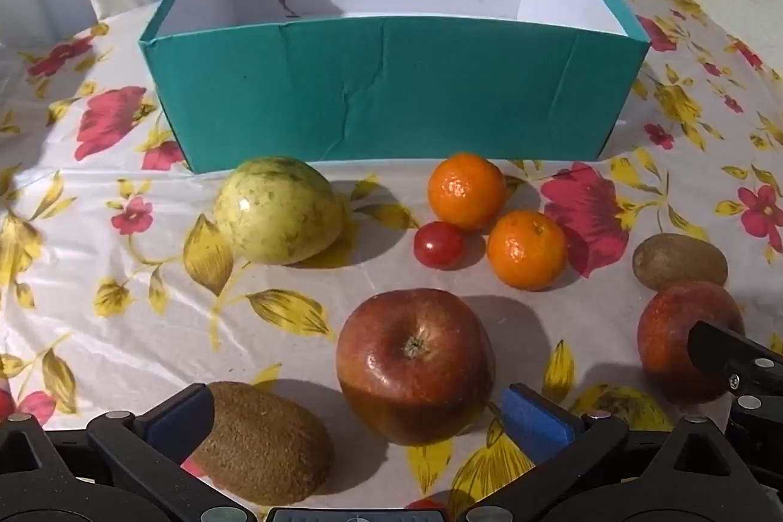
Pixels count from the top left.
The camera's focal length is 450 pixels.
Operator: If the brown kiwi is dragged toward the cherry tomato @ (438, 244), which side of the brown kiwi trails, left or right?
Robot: left
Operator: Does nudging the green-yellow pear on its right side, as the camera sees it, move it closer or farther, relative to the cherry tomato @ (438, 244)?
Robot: farther
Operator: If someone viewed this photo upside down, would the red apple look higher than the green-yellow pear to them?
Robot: yes
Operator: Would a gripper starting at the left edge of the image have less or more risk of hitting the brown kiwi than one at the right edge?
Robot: more
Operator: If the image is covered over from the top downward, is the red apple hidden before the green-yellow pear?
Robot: no
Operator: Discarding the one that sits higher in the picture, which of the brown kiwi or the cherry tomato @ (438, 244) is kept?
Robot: the brown kiwi
